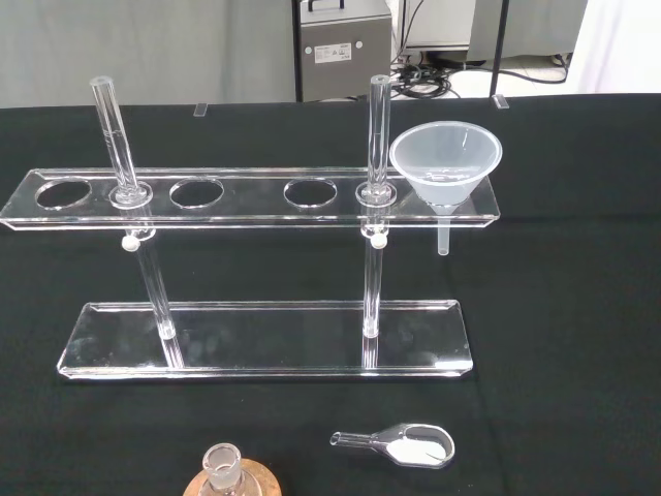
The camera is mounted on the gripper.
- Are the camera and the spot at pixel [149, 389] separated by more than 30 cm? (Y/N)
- Y.
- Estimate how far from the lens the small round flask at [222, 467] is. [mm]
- I'd say 461 mm.
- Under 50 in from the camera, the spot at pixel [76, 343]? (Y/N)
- Y.
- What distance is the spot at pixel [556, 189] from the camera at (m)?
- Estimated at 0.862 m.
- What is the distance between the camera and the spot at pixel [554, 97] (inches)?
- About 42.1 in.
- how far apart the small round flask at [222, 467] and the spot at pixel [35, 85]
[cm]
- Estimated: 152.9 cm.
